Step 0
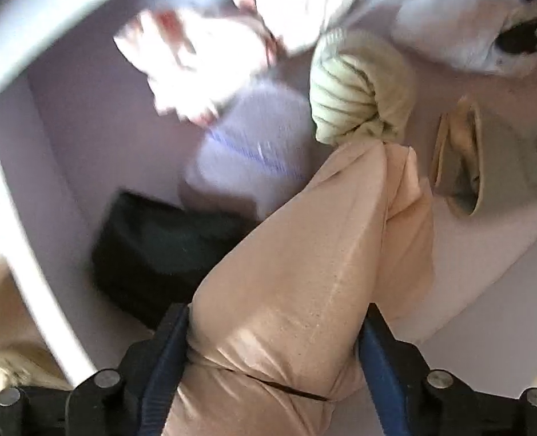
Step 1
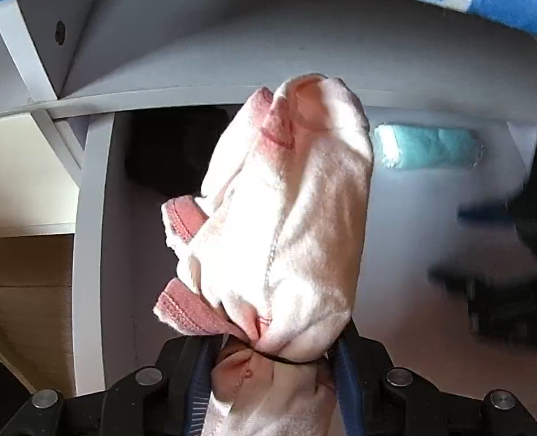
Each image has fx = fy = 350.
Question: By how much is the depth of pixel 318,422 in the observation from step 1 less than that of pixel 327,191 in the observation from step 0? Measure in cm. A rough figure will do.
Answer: 3 cm

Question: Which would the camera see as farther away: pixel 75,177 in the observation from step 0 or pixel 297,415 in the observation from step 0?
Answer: pixel 75,177 in the observation from step 0

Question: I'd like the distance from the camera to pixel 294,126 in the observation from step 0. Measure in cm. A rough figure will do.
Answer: ~19 cm

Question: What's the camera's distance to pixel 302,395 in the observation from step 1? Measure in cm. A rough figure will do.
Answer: ~9 cm

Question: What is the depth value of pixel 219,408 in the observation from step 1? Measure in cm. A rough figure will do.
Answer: ~9 cm

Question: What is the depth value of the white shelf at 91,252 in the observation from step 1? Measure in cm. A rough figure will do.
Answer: ~21 cm

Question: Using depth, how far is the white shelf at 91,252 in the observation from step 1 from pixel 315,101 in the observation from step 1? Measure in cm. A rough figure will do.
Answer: ~18 cm

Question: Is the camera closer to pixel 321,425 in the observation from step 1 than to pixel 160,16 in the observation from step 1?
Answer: yes

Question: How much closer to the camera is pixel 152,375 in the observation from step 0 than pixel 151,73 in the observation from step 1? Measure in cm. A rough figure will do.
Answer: 14 cm

